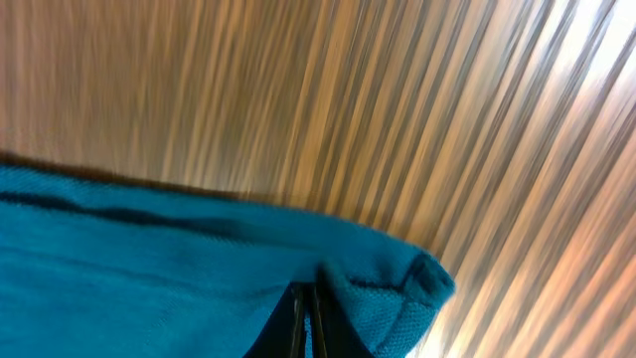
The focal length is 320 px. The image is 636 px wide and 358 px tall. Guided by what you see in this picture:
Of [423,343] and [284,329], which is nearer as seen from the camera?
[284,329]

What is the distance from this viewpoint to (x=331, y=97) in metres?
0.080

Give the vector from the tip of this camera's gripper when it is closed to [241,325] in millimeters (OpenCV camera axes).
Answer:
(-22, 11, 4)

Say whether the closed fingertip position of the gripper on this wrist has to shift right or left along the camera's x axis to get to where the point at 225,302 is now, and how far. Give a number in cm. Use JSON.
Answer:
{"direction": "left", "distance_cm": 2.7}

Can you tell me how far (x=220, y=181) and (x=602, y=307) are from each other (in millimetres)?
112

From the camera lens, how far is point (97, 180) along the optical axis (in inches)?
3.66

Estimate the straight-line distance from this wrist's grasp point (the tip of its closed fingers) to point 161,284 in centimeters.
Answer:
4.7

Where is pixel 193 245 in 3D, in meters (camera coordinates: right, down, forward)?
(-0.035, 0.019, 0.091)

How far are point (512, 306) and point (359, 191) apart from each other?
0.184 ft

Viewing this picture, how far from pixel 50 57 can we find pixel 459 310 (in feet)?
0.436

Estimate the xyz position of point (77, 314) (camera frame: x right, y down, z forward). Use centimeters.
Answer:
(-7.8, 4.5, 10.4)

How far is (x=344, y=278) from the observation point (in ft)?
0.296

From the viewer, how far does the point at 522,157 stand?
8.0 cm

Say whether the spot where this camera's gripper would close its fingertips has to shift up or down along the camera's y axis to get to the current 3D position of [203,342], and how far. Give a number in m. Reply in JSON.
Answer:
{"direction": "down", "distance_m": 0.018}

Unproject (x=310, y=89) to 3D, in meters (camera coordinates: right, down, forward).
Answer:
(-0.001, -0.022, 0.080)

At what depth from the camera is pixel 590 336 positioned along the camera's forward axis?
0.092 meters

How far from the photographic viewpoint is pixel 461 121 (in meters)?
0.079

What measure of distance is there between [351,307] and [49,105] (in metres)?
0.101

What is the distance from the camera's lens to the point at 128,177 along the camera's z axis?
0.302ft

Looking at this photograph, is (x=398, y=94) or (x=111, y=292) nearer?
(x=398, y=94)

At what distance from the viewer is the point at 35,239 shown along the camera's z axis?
0.315 ft

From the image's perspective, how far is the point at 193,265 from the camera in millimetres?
94

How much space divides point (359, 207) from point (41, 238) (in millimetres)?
95

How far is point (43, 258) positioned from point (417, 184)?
0.114 m
